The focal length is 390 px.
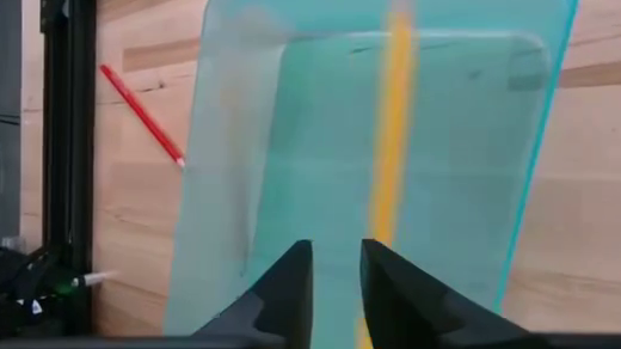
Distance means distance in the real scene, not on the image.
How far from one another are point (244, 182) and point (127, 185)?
16.1 cm

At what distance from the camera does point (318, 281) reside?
0.27 m

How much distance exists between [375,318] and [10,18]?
3.29m

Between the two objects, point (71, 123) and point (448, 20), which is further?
point (71, 123)

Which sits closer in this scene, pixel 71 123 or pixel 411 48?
pixel 411 48

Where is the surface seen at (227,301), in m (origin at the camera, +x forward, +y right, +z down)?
(0.301, -0.066, 0.101)

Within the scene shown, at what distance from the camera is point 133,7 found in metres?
0.39

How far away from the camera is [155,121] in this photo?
36.6 cm

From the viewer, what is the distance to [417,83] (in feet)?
0.77

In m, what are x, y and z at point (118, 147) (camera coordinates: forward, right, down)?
(0.399, -0.199, -0.028)

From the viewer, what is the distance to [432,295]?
2.83 inches

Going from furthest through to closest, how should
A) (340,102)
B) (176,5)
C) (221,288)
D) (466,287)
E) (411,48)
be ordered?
1. (176,5)
2. (221,288)
3. (340,102)
4. (411,48)
5. (466,287)

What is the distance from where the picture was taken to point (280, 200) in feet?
0.94

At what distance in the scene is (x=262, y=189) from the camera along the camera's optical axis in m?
0.30

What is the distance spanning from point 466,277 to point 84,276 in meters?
0.38

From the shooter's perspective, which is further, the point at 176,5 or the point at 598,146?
the point at 176,5

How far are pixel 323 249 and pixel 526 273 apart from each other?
0.404ft

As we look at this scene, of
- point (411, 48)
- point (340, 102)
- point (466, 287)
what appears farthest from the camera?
point (340, 102)

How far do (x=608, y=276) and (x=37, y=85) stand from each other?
60.8cm

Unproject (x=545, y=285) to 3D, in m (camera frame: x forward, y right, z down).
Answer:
(0.194, 0.118, 0.056)

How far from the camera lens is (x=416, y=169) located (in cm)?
23.3

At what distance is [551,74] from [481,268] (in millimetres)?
106

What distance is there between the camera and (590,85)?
0.19 m
